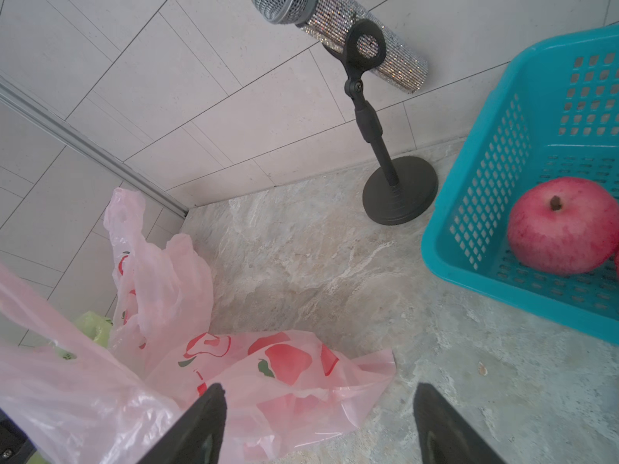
Is it false that the red apple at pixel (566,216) sits right of the photo's centre?
A: yes
B: no
B
Counting everything to the gripper's left as seen by the camera, is the red apple one of the things counted?
A: yes
B: no
B
